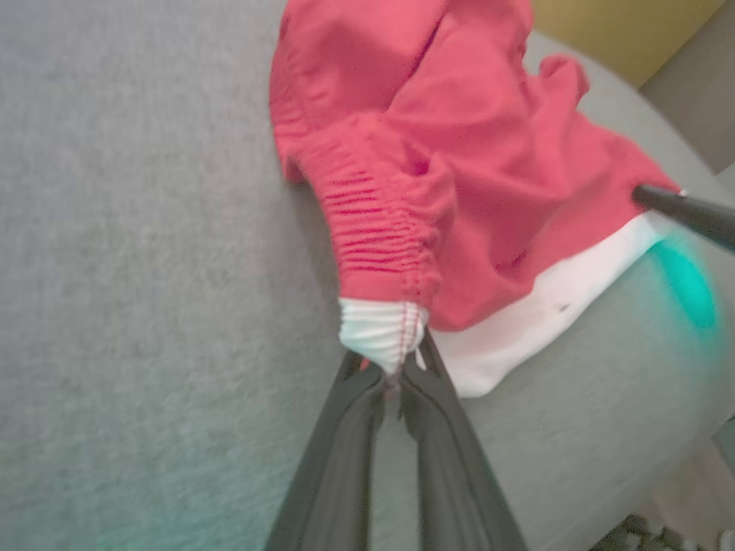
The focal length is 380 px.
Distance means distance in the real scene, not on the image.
[INFO] direct distance the point at (610, 186)–the point at (15, 503): 30.5 centimetres
[INFO] lens-to-point at (21, 462) distance: 8.2 centimetres
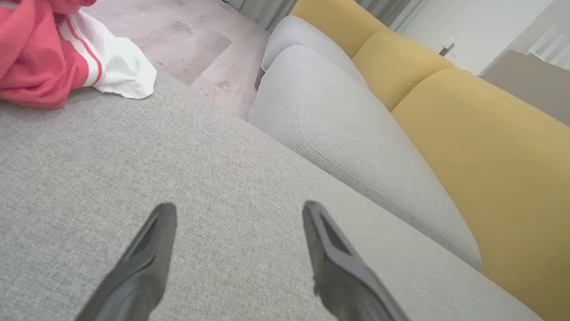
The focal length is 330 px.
[INFO] direct distance the point at (8, 64)–the point at (158, 54): 132.7 centimetres
[INFO] lens-to-point at (158, 54) distance: 137.1 centimetres
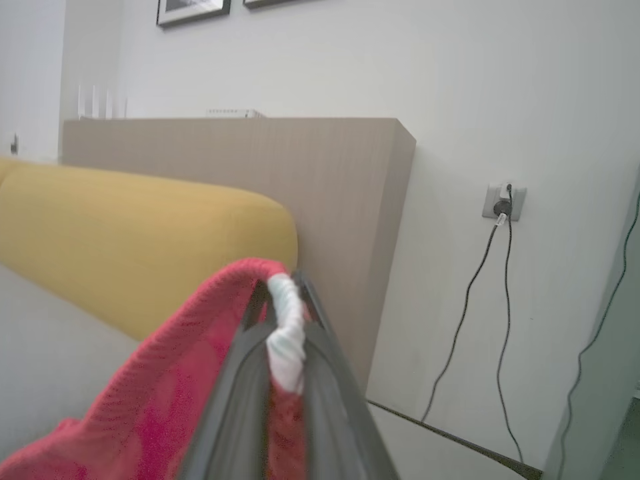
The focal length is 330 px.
[INFO] direct distance the point at (490, 404)–the point at (500, 177): 61.9 centimetres
[INFO] lens-to-point at (490, 404) distance: 92.6 centimetres
